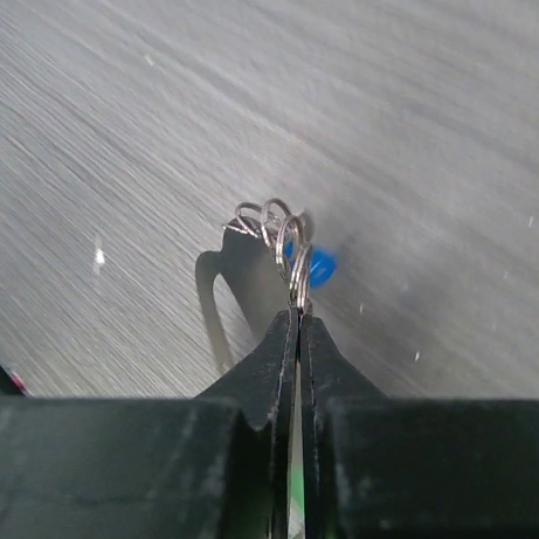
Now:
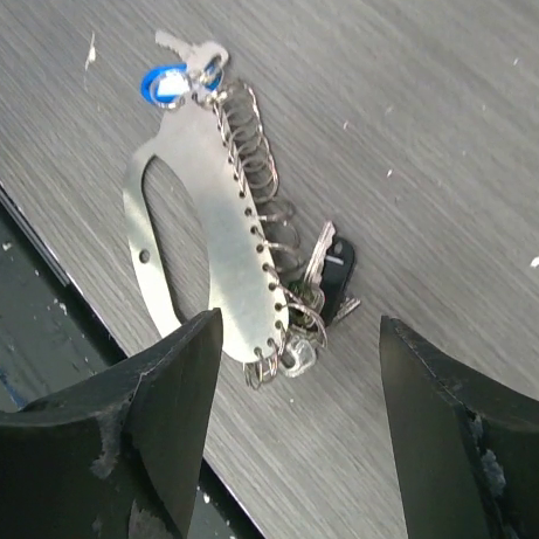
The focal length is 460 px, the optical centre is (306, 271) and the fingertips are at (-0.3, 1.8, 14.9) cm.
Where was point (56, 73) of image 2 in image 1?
[69, 278]
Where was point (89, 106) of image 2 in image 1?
[104, 310]
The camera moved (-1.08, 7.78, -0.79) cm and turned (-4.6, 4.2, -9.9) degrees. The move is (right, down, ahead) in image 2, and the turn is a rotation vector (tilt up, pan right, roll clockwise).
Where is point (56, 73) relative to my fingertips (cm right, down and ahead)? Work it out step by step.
In image 1: (69, 278)
Lens distortion: small
Without the rotation = (69, 278) rotated by (4.6, -4.2, 9.9) degrees = (29, 195)
Disparity in y = 195 - 73 = 122 px
Pixels from centre = 195 - 271 = -76 px
Depth = (focal length * move down - pixels from centre * move ahead) / disparity = (460 * 7.78 - (-76) * (-0.79)) / 122 = (3578.8 - 60.04) / 122 = 3518.76 / 122 = 28.8 cm
Right of the camera: about -15.9 cm
Down from the camera: about -12.7 cm
Offset = (right, down, depth) - fingertips = (-15.9, -12.7, 28.8) - (-0.3, 1.8, 14.9) = (-15.6, -14.5, 13.9) cm
Would the fingertips close on that exact spot? no
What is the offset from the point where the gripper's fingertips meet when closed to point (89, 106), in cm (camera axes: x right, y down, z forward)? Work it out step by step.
In image 1: (104, 310)
Lens distortion: small
Without the rotation = (104, 310) rotated by (4.6, -4.2, 9.9) degrees = (62, 234)
Disparity in y = 234 - 106 = 128 px
Pixels from centre = 234 - 271 = -37 px
Depth = (focal length * move down - pixels from centre * move ahead) / disparity = (460 * 7.78 - (-37) * (-0.79)) / 128 = (3578.8 - 29.23) / 128 = 3549.57 / 128 = 27.7 cm
Right of the camera: about -13.3 cm
Down from the camera: about -10.1 cm
Offset = (right, down, depth) - fingertips = (-13.3, -10.1, 27.7) - (-0.3, 1.8, 14.9) = (-13.0, -11.9, 12.8) cm
Would the fingertips close on that exact spot? no
